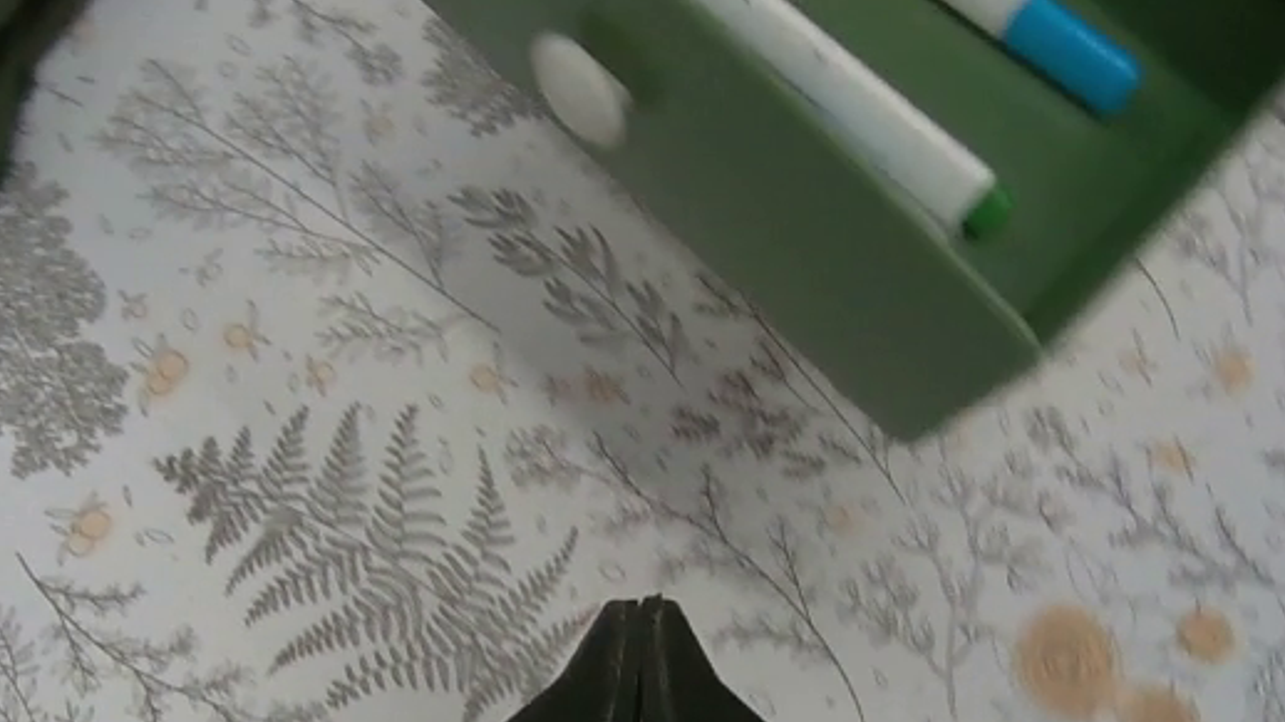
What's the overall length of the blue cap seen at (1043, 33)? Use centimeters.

Approx. 3.0cm.

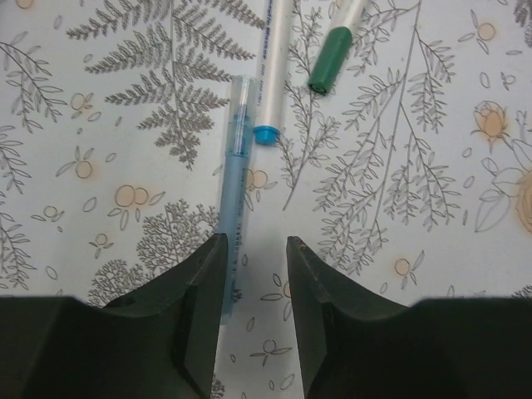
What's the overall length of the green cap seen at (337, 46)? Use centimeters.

Approx. 3.2cm.

